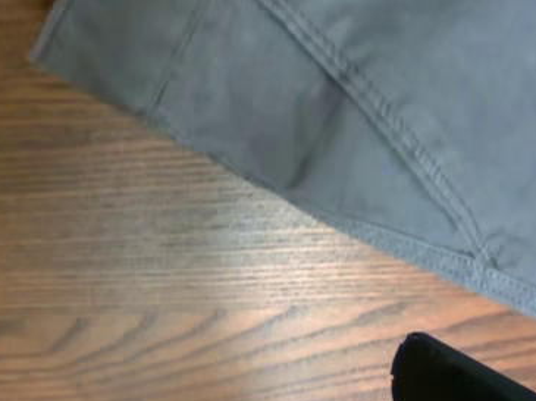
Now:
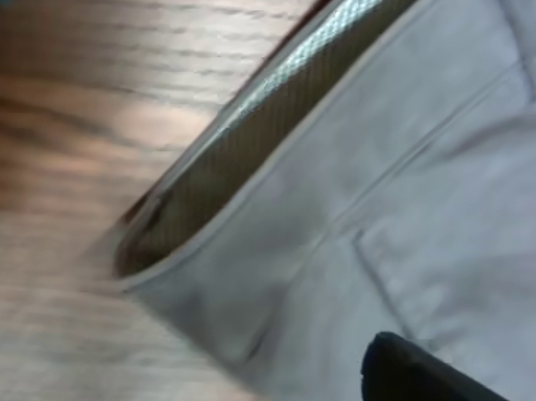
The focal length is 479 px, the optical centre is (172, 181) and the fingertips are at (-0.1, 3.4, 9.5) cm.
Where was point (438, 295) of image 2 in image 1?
[347, 27]
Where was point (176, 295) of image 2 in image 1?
[69, 62]
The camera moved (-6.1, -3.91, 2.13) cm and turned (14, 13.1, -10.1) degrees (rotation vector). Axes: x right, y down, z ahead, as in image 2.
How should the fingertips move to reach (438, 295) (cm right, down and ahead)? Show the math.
Same point in image 1: (347, 27)
Lens distortion: small
Without the rotation = (347, 27) rotated by (-14, -13.1, 10.1) degrees = (238, 174)
Shift in x = 238 - 438 = -200 px
Pixels from centre = 238 - 172 = 66 px
Depth = (focal length * move right - pixels from centre * move ahead) / shift = (479 * (-6.1) - 66 * 2.13) / (-200) = (-2921.9 - 140.58) / (-200) = -3062.48 / (-200) = 15.3 cm
Right of the camera = (x - centre x) * depth / focal length = (438 - 172) * 15.3 / 479 = 8.5 cm
Down from the camera = (y - centre y) * depth / focal length = (295 - 181) * 15.3 / 479 = 3.6 cm
From the fingertips = (right, down, depth) - fingertips = (8.5, 3.6, 15.3) - (-0.1, 3.4, 9.5) = (8.6, 0.2, 5.8) cm
Would closing now pinch that exact spot? no
